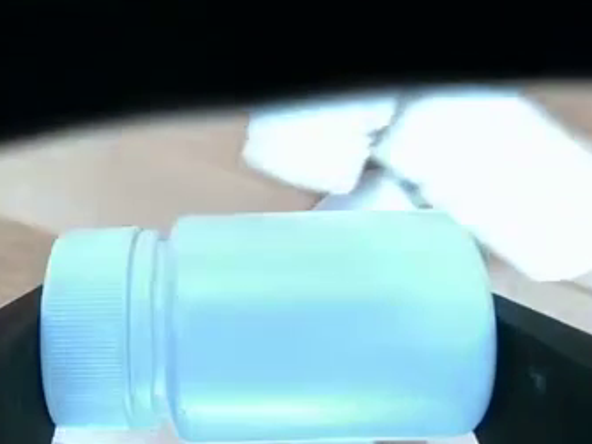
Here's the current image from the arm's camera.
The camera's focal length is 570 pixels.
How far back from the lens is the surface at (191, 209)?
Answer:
The camera is 8 inches from the surface at (191, 209).
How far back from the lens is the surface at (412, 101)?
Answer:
The camera is 6 inches from the surface at (412, 101).
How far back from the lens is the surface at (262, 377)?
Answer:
The camera is 3 inches from the surface at (262, 377).
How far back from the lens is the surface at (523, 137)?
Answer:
The camera is 7 inches from the surface at (523, 137).
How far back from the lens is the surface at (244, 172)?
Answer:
The camera is 8 inches from the surface at (244, 172).
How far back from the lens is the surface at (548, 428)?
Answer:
The camera is 3 inches from the surface at (548, 428).
